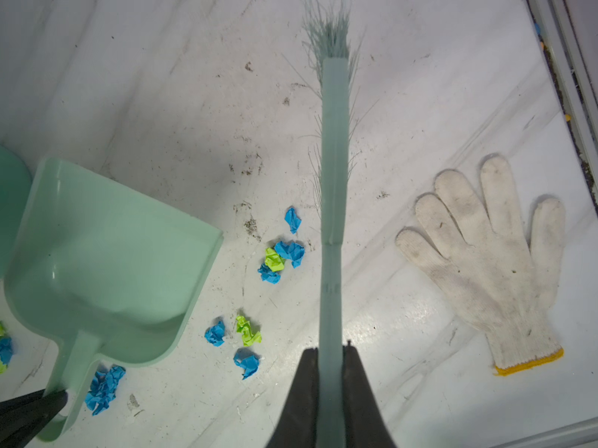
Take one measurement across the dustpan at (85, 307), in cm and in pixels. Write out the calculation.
True span ≈ 17.0 cm
Opposite edges: (49, 393), (135, 191)
Span in the image = √((135 - 49)² + (393 - 191)²) = 220 px
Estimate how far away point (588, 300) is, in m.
0.265
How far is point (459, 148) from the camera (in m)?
0.267
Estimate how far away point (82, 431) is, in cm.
34.9
